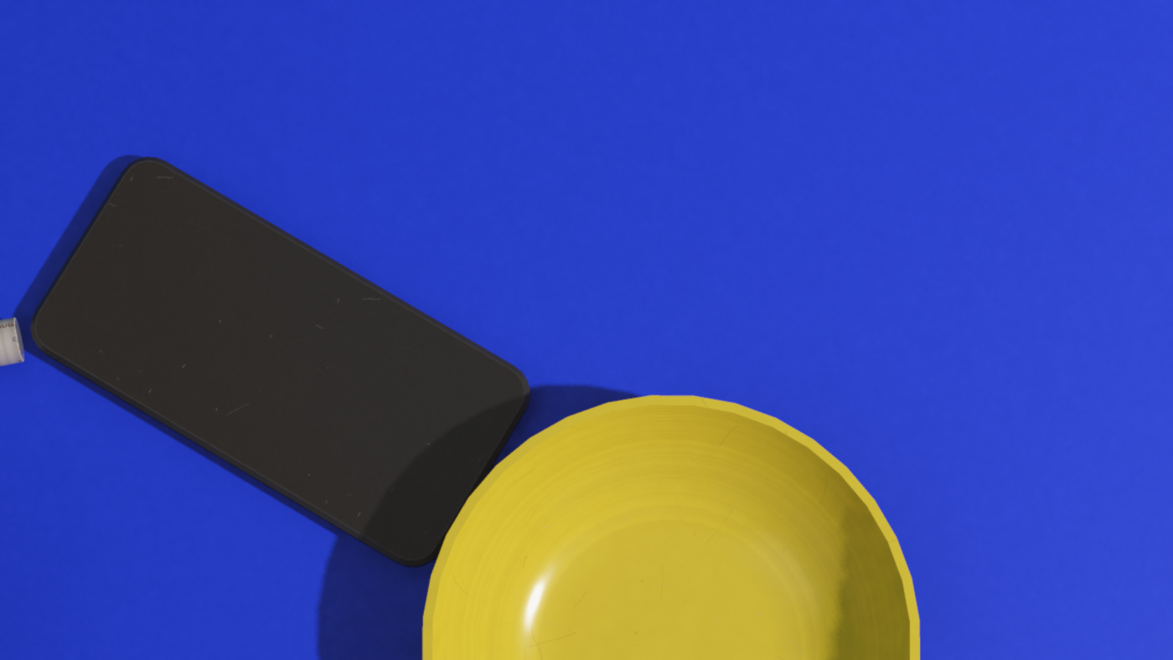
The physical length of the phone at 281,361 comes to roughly 0.15 m.
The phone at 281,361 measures 0.07 m across.
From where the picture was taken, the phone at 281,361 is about 1.35 m away.
